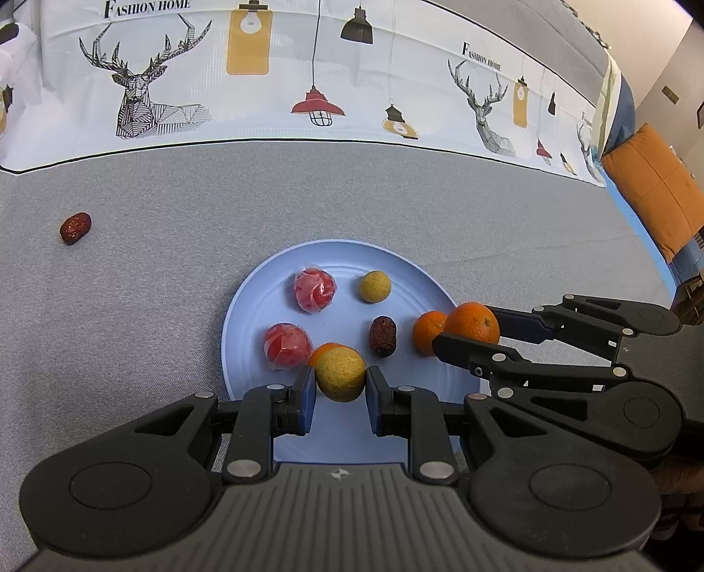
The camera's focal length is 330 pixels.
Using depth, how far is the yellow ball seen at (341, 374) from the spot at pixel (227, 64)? ~430mm
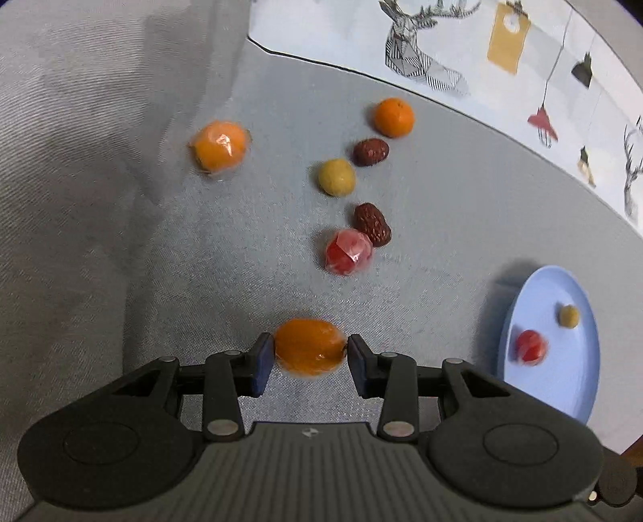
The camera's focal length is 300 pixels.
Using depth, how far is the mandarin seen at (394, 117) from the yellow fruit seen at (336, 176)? ~91mm
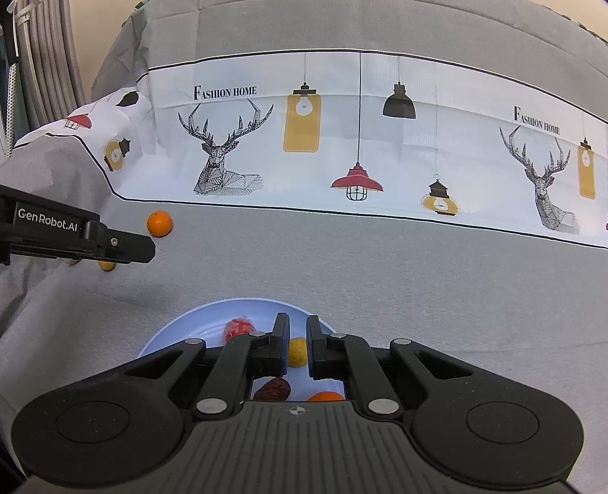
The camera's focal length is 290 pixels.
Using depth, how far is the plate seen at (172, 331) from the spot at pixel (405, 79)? ~507mm
